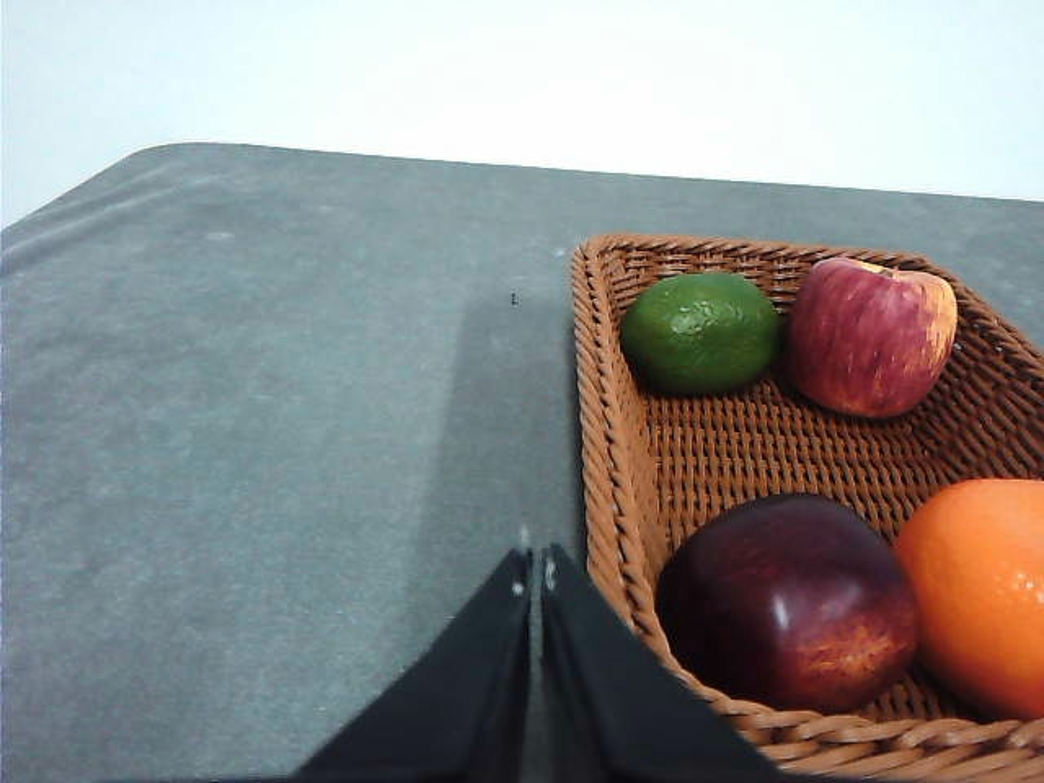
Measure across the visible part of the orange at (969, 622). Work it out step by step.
Actual span ≈ 6.5 cm
Endpoints: (969, 482), (969, 700)
Apparent span = 700 − 482 = 218 px
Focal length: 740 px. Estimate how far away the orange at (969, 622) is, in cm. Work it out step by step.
Depth = focal length × actual span ÷ apparent span = 740 × 6.5 ÷ 218 = 22.1 cm
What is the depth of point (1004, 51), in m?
0.67
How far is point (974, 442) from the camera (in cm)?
31.9
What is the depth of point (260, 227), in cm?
54.0
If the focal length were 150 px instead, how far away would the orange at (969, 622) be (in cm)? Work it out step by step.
Depth = focal length × actual span ÷ apparent span = 150 × 6.5 ÷ 218 = 4.5 cm
